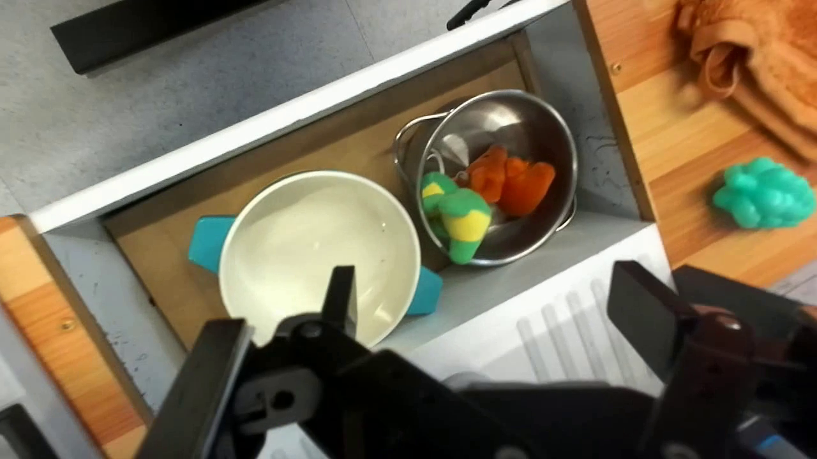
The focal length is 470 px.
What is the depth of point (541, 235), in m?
0.346
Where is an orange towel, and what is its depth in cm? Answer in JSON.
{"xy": [782, 58], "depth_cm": 26.9}
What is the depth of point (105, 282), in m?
0.283
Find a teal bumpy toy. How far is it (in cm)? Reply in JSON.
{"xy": [765, 195], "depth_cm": 27.4}
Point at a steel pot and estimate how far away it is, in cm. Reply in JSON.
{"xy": [505, 111], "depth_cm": 32.6}
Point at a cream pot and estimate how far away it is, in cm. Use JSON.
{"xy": [306, 248], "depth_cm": 34.5}
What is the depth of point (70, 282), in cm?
25.0
